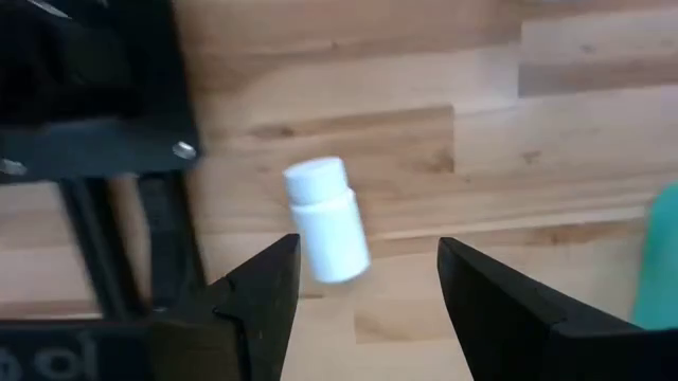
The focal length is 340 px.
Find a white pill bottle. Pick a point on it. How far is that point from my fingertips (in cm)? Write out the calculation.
Where the fingertips would meet: pixel (373, 253), depth ≈ 11.0 cm
White pill bottle: pixel (323, 205), depth ≈ 20.1 cm
Ahead = object depth − fingertip depth = 20.1 − 11.0 = 9.1 cm
Right of the fingertips ≈ -2.0 cm
Down from the fingertips ≈ -1.2 cm
Straight-line distance = √(ahead² + right² + down²) = √(9.1² + (-2.0)² + (-1.2)²) = 9.4 cm
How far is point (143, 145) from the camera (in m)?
0.201
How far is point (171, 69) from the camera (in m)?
0.191
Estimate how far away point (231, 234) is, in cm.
24.8
